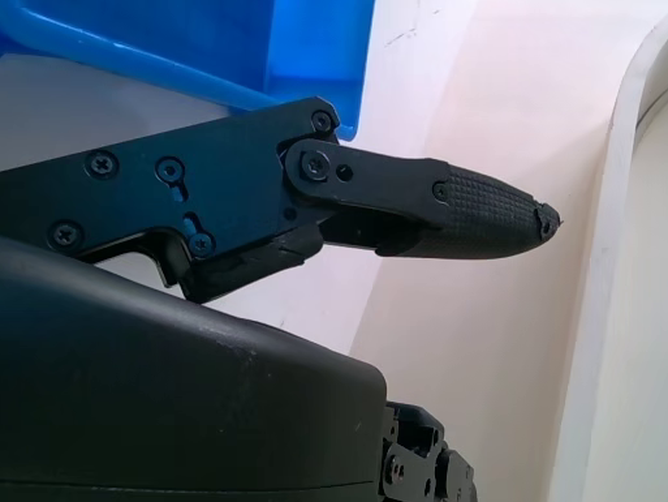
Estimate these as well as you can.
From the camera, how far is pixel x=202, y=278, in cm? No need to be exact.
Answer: 8
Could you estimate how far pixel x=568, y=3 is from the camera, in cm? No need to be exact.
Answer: 89
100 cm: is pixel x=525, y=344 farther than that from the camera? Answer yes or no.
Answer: no
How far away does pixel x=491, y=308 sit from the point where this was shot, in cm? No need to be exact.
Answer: 70
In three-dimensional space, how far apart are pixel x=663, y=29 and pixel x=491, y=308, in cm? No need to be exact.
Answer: 43
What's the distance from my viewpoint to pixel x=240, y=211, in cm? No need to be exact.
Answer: 8
